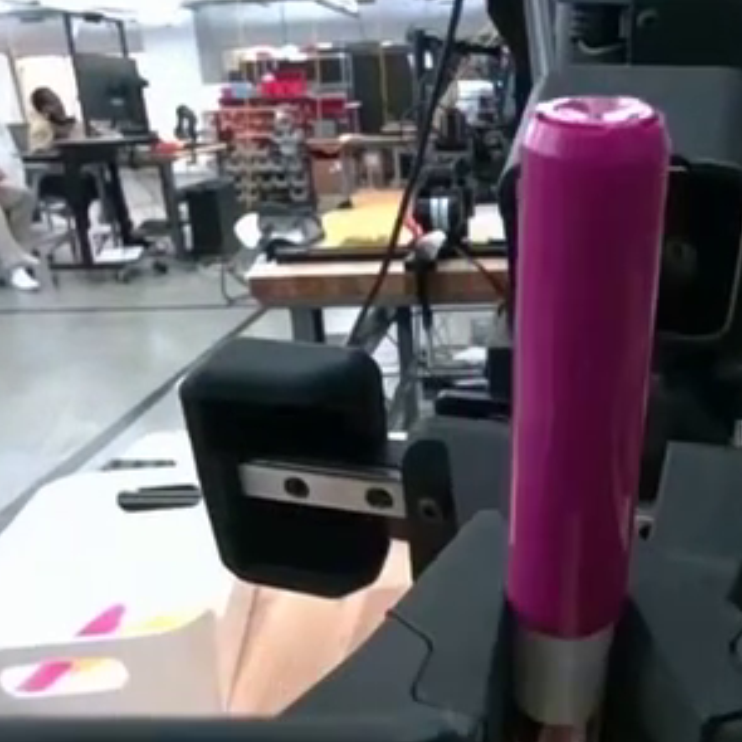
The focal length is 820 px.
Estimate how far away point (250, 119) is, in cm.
475.8
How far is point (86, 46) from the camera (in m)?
4.71
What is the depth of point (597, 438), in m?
0.07
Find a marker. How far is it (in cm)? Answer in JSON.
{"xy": [597, 134], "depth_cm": 5.5}
